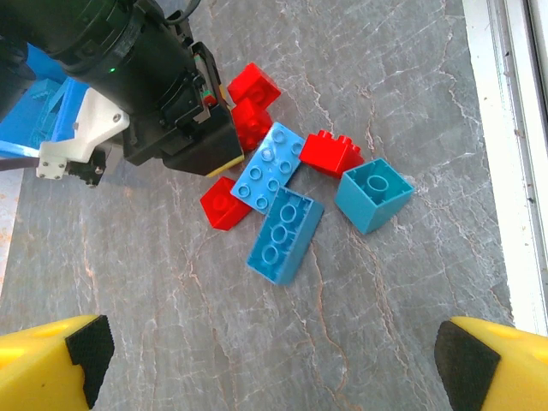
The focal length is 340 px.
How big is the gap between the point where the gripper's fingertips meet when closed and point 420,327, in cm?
13.9

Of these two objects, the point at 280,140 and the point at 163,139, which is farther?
the point at 280,140

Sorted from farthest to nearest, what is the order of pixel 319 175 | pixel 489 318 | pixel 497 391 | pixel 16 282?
pixel 16 282 > pixel 319 175 > pixel 489 318 > pixel 497 391

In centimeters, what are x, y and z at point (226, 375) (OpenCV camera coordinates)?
(-3.5, 13.5, 26.7)

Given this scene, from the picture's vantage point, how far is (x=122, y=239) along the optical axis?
387 mm

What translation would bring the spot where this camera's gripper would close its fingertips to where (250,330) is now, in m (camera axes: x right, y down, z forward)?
(-0.016, 0.062, 0.169)

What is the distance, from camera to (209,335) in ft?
0.935

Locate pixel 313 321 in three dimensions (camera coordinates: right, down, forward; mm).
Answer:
(31, 80, 234)

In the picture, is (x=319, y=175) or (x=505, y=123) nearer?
(x=505, y=123)

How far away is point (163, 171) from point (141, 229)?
0.068 m

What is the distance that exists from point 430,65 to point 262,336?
0.225 metres

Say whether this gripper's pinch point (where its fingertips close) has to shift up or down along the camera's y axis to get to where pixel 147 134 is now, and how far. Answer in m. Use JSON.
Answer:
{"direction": "up", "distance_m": 0.080}

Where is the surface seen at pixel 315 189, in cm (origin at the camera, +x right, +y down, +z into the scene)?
(3.4, -1.3, 25.4)

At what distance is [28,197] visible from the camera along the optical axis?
1.875 ft

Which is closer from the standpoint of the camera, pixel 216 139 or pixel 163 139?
pixel 163 139

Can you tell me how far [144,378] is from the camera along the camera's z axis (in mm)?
320

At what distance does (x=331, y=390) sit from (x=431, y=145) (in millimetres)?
170

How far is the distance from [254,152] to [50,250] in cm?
37.9

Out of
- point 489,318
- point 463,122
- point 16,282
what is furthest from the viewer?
point 16,282

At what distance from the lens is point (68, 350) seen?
7.4cm

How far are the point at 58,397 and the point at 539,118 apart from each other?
0.244m

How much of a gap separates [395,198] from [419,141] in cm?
4.9

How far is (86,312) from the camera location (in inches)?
15.74

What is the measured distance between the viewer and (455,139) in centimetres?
20.5

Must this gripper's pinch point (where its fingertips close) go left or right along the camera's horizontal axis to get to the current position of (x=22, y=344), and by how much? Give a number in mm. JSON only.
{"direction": "left", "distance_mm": 54}

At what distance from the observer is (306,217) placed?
22.9 centimetres

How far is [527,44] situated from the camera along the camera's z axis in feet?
0.642
